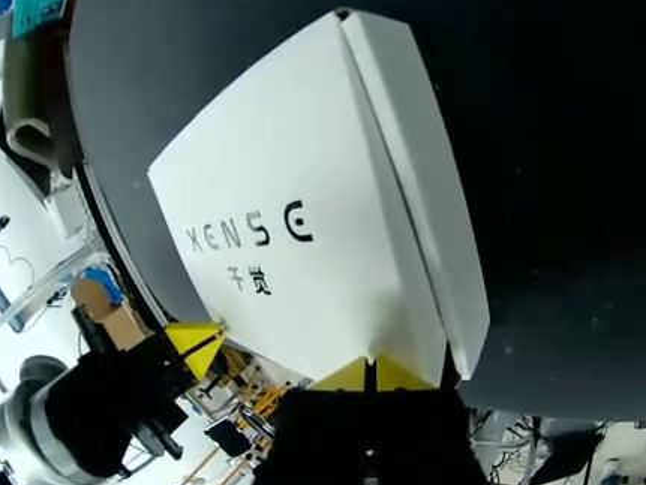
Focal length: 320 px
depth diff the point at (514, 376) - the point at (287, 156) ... 5.0 cm.
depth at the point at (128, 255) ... 113.5 cm.
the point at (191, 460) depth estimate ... 265.8 cm.
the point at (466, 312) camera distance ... 10.4 cm.
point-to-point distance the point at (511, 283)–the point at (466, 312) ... 3.6 cm.
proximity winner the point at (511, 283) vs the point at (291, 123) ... The point at (291, 123).
